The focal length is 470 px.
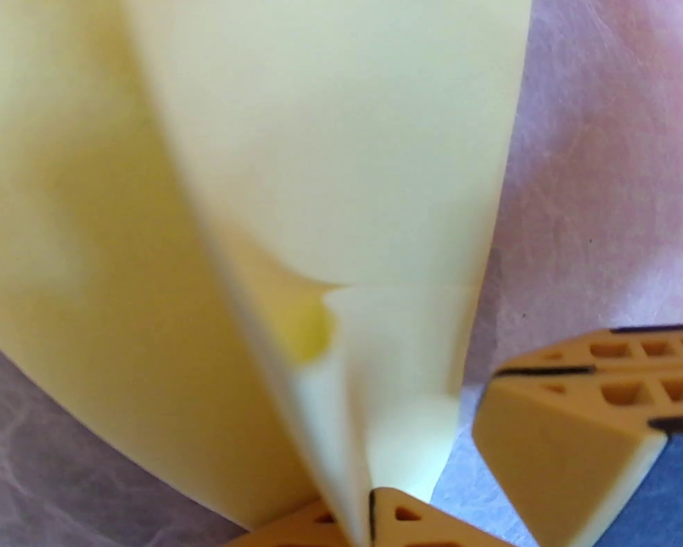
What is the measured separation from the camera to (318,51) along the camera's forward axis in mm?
66

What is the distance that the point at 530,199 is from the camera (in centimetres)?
10.6

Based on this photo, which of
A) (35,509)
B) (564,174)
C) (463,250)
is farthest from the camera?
(564,174)

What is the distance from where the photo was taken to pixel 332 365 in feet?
0.262

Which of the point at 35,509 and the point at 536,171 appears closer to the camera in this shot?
the point at 35,509

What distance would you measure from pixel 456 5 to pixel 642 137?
118 mm

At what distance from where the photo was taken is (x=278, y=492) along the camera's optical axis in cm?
7.9

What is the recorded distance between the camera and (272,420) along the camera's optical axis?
0.075m

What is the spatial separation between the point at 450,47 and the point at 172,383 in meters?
0.077

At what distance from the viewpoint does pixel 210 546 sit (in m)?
0.073

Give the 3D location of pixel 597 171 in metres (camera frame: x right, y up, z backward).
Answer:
(0.080, 0.032, -0.127)

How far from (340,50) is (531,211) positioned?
6.4 centimetres

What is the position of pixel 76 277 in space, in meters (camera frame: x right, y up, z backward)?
(-0.034, -0.001, -0.053)

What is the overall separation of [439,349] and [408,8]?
0.068 m

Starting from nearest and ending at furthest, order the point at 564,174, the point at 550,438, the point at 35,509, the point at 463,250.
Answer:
the point at 35,509 < the point at 550,438 < the point at 463,250 < the point at 564,174

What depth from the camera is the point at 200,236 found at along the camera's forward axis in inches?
2.44

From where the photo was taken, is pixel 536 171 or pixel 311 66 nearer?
pixel 311 66

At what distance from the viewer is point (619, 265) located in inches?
5.99

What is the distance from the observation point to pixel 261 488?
7.6 centimetres

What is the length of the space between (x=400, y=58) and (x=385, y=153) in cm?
1.8

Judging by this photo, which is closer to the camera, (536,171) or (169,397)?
(169,397)

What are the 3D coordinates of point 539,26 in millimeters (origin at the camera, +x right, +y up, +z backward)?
(50, 62, -97)

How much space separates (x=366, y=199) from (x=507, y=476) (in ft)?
0.196
